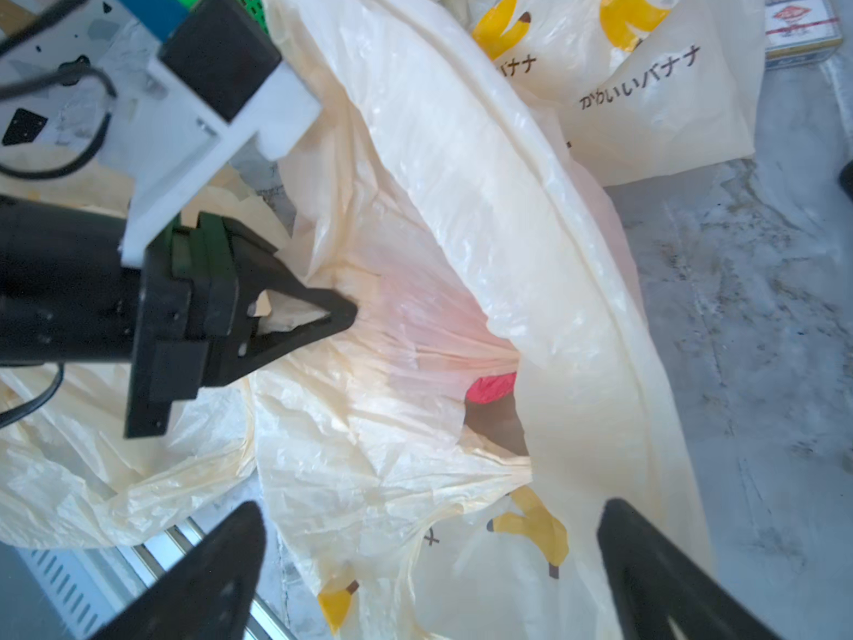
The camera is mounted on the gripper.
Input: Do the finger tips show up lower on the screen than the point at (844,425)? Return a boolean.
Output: True.
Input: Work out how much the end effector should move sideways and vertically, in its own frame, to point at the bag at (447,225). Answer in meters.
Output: It's 0.004 meters right and 0.054 meters up.
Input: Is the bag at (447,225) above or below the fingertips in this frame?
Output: In the frame, the bag at (447,225) is above the fingertips.
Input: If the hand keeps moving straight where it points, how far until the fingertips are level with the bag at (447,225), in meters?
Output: Still 0.070 meters.
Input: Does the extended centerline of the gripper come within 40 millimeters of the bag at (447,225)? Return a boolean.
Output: false
